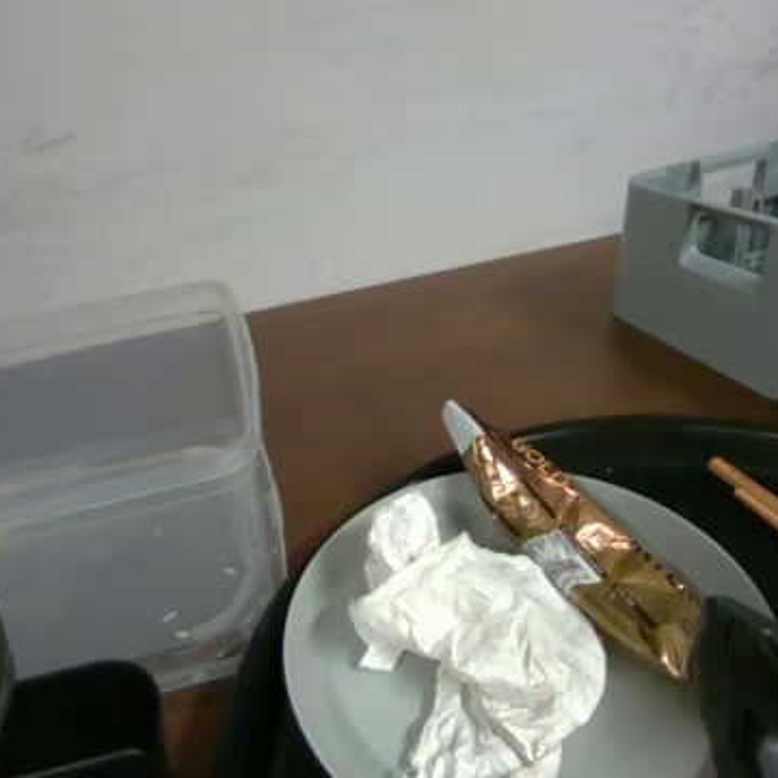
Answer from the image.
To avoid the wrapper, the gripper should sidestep left.
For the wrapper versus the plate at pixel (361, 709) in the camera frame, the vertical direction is up.
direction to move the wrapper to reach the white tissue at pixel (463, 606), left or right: left
